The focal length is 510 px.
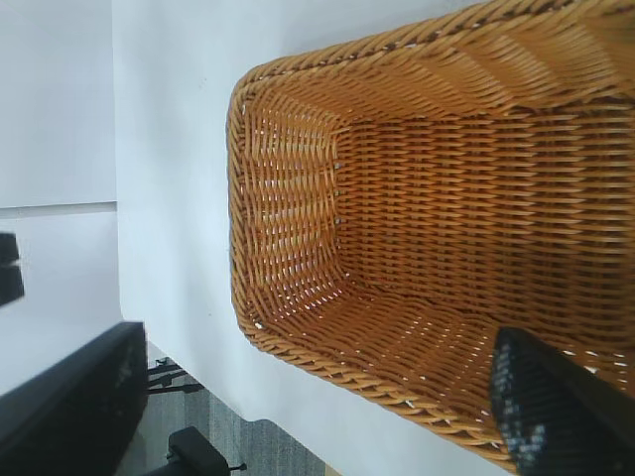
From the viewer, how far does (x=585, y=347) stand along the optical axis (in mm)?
255

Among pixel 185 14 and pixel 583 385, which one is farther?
pixel 185 14

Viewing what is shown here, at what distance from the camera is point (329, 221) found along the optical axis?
38.2 centimetres

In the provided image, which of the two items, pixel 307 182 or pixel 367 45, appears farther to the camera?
pixel 307 182

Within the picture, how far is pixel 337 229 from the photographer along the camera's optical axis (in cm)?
38.1

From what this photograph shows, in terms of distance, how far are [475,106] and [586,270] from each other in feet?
0.34

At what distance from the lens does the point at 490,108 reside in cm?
27.7

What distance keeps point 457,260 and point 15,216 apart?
0.59 metres

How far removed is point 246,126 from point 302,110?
0.04 m

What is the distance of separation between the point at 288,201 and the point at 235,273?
6.4 cm

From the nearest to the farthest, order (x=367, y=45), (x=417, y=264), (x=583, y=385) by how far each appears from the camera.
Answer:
(x=583, y=385) → (x=367, y=45) → (x=417, y=264)

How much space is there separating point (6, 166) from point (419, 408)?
616mm

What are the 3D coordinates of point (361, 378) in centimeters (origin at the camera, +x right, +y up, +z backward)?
(2.0, -7.4, -24.9)

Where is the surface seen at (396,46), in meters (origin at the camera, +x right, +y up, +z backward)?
(0.034, 0.081, -0.227)

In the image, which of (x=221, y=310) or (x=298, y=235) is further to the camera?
(x=221, y=310)

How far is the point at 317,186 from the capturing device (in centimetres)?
37.5

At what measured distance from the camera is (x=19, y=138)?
2.087 ft

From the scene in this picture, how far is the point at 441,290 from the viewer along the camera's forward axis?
316mm

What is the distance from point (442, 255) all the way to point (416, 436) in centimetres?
12.6

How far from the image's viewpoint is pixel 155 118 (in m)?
0.60

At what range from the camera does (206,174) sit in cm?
52.0

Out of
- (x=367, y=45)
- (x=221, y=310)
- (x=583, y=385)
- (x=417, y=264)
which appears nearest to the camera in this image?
(x=583, y=385)

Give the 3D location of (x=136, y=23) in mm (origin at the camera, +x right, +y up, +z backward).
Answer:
(-222, 246, -618)
